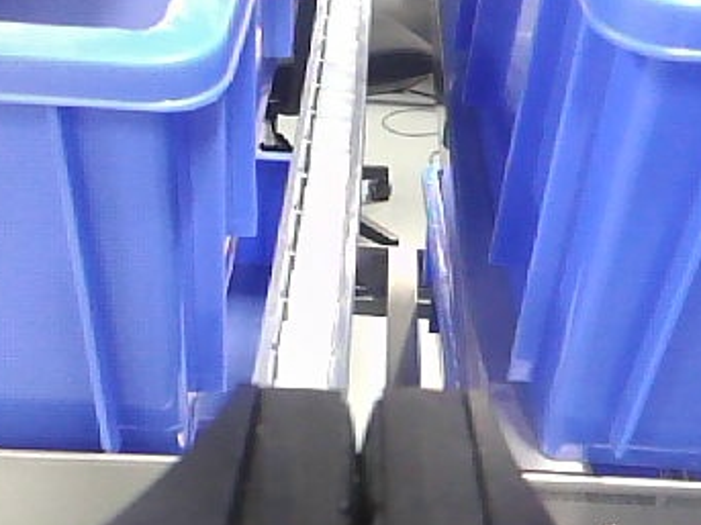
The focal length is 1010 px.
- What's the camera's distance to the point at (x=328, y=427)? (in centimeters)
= 10.7
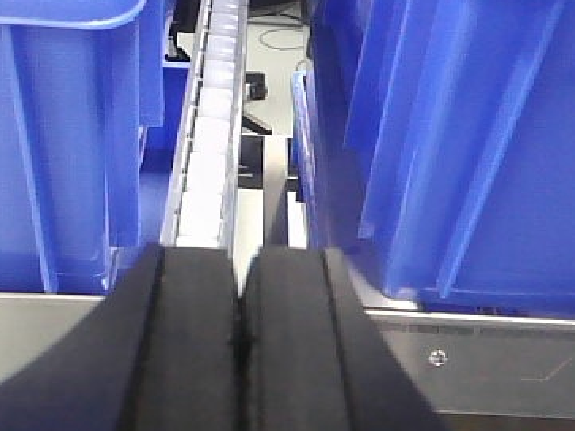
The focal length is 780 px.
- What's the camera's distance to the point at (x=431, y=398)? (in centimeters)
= 37.1
